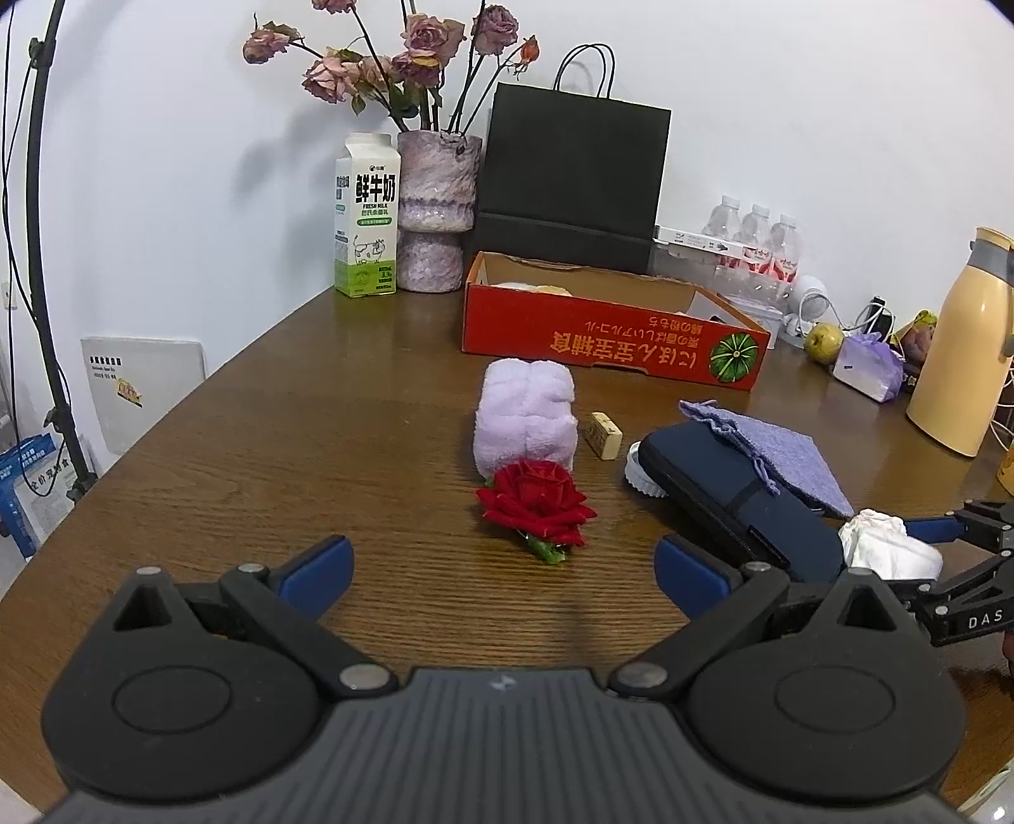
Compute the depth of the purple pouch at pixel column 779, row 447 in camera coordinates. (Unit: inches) It's 12.5 inches away.
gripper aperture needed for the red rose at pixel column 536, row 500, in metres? It's about 0.054 metres across.
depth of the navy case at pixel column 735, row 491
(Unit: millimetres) I'd estimate 235 millimetres.
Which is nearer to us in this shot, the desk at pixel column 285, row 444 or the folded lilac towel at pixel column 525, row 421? the folded lilac towel
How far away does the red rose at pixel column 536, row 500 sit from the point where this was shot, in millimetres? Maybe 227 millimetres.
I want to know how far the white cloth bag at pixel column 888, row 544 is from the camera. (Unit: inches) I'd say 8.3 inches.
